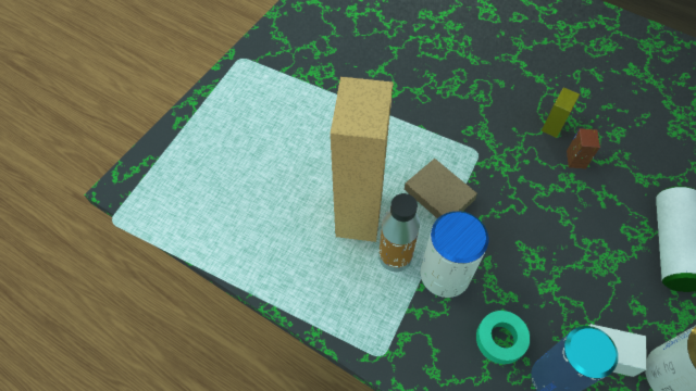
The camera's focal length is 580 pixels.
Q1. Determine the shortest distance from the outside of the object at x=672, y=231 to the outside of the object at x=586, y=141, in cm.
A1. Around 9.7 cm.

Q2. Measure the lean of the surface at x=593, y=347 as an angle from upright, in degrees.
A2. Around 90 degrees.

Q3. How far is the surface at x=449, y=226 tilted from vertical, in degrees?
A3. Around 90 degrees.

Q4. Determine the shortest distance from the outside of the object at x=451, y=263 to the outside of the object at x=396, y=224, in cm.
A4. Around 1.4 cm.

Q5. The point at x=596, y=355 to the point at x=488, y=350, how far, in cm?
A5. Around 14.4 cm.

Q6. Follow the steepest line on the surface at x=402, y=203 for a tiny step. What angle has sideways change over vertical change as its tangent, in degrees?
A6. Around 90 degrees.

